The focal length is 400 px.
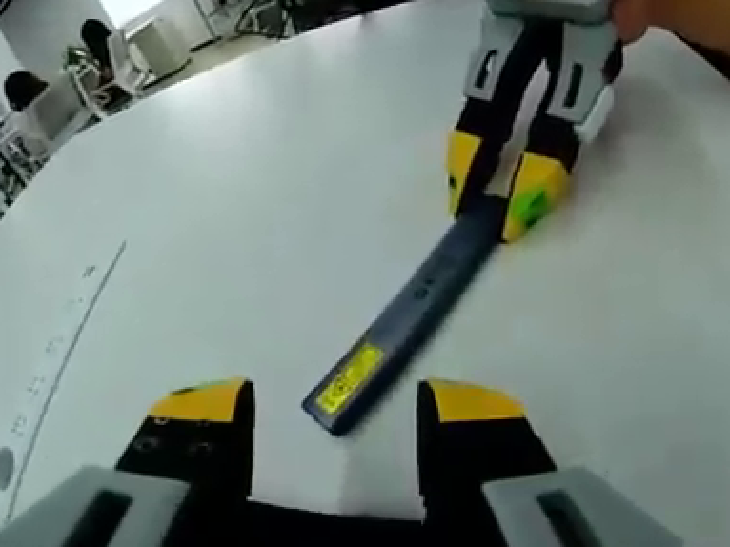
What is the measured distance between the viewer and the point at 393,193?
258mm

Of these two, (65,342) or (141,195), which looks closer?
(65,342)

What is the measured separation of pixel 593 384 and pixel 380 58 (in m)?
0.396

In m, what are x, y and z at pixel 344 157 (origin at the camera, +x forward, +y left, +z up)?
(0.301, 0.016, 0.090)

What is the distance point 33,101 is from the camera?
155.4 centimetres

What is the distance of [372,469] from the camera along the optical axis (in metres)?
0.157

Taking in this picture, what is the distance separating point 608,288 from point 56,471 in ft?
1.139

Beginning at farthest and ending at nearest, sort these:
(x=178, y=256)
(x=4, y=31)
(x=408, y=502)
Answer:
(x=4, y=31) → (x=178, y=256) → (x=408, y=502)

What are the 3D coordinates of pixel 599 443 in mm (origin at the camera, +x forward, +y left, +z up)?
(131, -94, -72)

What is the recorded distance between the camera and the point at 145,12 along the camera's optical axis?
136.59 inches

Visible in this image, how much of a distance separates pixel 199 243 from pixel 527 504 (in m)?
0.289

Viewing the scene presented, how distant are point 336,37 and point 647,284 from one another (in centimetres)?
52.1

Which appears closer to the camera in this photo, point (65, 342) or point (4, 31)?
point (65, 342)

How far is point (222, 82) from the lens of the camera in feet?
1.776

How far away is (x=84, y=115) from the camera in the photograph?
188.7cm

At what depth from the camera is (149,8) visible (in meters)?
3.444

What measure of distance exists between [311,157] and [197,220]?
11.0cm

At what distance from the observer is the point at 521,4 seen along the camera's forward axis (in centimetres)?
16.7

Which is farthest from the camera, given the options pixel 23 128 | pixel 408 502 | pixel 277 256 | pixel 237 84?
pixel 23 128

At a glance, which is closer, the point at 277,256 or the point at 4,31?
the point at 277,256

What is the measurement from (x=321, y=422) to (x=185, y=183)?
0.295 metres

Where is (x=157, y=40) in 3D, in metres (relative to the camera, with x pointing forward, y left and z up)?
(3.239, 2.156, 2.362)

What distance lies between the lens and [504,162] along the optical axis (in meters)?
0.241
